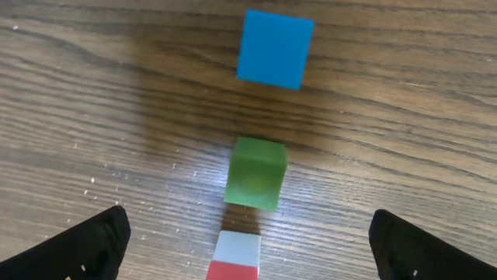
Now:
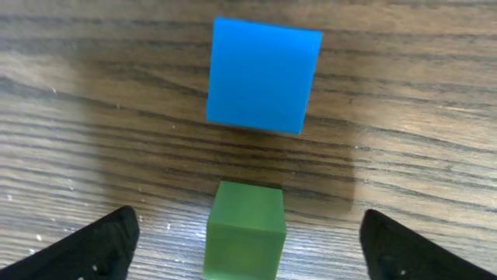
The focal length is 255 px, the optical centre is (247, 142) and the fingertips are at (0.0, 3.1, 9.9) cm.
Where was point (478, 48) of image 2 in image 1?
[427, 40]
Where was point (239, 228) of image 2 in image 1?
[254, 160]
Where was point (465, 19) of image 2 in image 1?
[416, 19]
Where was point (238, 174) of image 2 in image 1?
[251, 131]
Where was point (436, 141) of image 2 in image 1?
[399, 109]
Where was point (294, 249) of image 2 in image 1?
[292, 195]
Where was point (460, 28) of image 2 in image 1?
[413, 25]
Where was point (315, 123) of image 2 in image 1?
[311, 92]
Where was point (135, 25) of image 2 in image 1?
[186, 16]
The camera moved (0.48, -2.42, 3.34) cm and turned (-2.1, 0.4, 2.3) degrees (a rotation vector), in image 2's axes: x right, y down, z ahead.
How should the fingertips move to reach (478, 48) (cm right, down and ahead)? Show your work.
In image 1: (427, 40)
Lens distortion: small
With the camera's turn undone = (427, 40) rotated by (2.1, -0.4, -2.3) degrees = (423, 22)
Shift in x = 423 - 478 = -55 px
Pixels from centre = 423 - 247 = 176 px
Depth = (focal length * move right - pixels from centre * move ahead) / shift = (255 * 0.48 - 176 * 3.34) / (-55) = (122.4 - 587.84) / (-55) = -465.44 / (-55) = 8.5 cm
Right of the camera = (x - centre x) * depth / focal length = (478 - 247) * 8.5 / 255 = 7.7 cm
Down from the camera = (y - centre y) * depth / focal length = (48 - 142) * 8.5 / 255 = -3.1 cm
Offset = (right, down, depth) - fingertips = (7.7, -3.1, 8.5) - (0.0, 3.1, 9.9) = (7.7, -6.2, -1.4) cm
Between the fingers? no
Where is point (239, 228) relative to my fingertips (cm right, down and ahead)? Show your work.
In image 1: (254, 160)
Lens distortion: small
With the camera's turn undone = (254, 160) rotated by (2.1, -0.4, -2.3) degrees = (253, 150)
Shift in y = 150 - 228 = -78 px
Pixels from centre = 150 - 142 = 8 px
Depth = (focal length * move down - pixels from centre * move ahead) / shift = (255 * (-2.42) - 8 * 3.34) / (-78) = (-617.1 - 26.72) / (-78) = -643.82 / (-78) = 8.3 cm
Right of the camera = (x - centre x) * depth / focal length = (239 - 247) * 8.3 / 255 = -0.3 cm
Down from the camera = (y - centre y) * depth / focal length = (228 - 142) * 8.3 / 255 = 2.8 cm
Offset = (right, down, depth) - fingertips = (-0.3, 2.8, 8.3) - (0.0, 3.1, 9.9) = (-0.3, -0.3, -1.6) cm
Between the fingers? maybe
